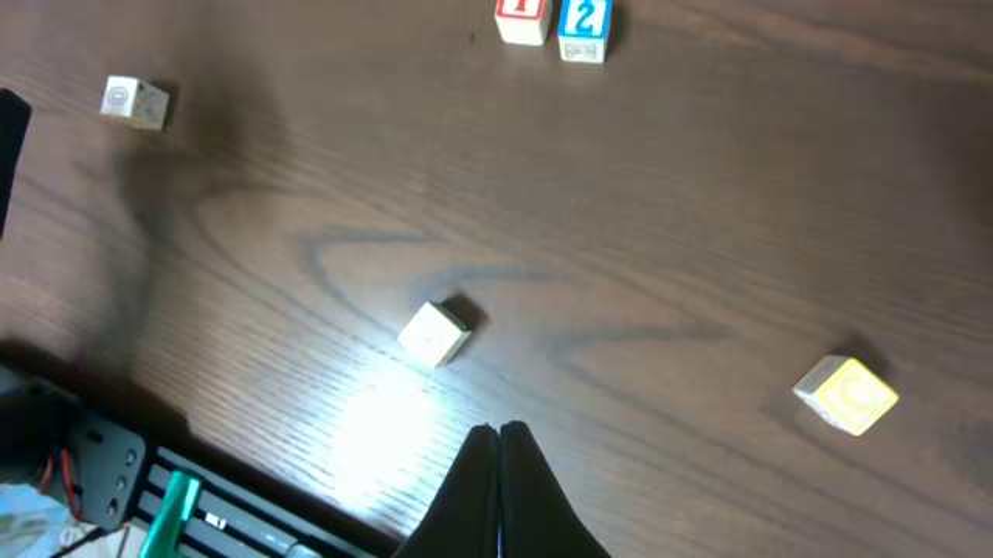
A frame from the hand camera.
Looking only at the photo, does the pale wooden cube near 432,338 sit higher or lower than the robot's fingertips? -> Higher
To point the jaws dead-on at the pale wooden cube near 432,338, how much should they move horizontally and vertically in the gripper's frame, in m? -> Left 0.04 m, then down 0.09 m
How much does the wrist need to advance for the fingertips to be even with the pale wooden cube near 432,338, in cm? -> 20 cm
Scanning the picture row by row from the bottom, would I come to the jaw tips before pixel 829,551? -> No
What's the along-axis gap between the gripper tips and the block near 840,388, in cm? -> 14 cm
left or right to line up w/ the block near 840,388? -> Right
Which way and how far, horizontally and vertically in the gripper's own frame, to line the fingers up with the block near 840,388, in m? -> Right 0.18 m, then down 0.09 m
